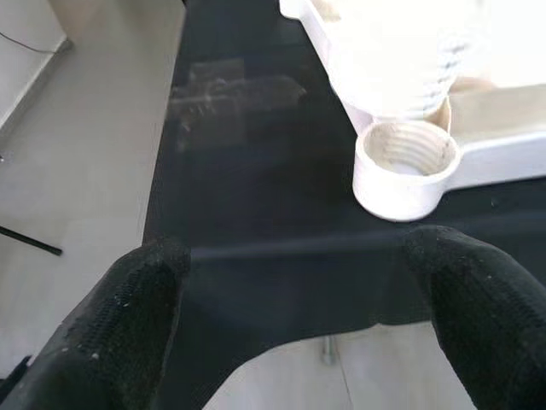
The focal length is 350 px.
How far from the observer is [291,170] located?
0.964 feet

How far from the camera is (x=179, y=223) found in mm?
273

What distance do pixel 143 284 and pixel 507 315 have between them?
71mm

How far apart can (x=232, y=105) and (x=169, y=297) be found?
0.318 meters

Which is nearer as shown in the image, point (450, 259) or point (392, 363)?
point (450, 259)

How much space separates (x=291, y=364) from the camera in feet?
2.748

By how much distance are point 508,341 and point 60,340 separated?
0.079 meters

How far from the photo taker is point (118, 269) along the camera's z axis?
0.076 m

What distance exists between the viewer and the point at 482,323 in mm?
67

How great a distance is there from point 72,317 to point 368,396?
2.825 feet

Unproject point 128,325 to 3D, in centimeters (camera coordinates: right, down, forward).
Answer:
(-2.8, 2.2, 6.5)

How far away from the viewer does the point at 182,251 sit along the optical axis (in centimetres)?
9.5

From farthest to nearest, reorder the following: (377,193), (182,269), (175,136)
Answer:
(175,136)
(377,193)
(182,269)

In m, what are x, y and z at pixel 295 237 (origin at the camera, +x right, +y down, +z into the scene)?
(0.015, 0.023, 0.254)

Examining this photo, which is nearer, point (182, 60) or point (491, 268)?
point (491, 268)

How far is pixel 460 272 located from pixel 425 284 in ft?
0.048

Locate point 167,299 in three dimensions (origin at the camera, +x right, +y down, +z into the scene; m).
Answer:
(-0.025, 0.022, 0.082)

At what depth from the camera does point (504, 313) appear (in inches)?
2.47

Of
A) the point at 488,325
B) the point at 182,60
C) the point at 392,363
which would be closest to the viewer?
the point at 488,325

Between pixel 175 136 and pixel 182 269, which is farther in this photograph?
pixel 175 136

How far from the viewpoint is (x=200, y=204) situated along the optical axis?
282 millimetres

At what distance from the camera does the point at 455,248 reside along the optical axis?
0.261 feet
